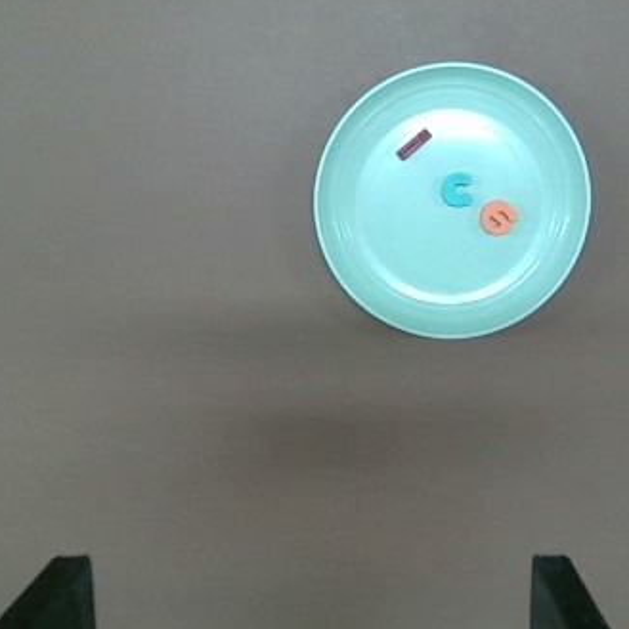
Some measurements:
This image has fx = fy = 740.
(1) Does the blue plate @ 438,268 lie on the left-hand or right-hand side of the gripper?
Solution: Right.
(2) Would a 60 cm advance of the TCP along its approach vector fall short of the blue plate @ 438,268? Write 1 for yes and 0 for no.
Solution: 0
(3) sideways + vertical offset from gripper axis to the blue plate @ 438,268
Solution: Right by 6.7 cm, up by 4.5 cm.
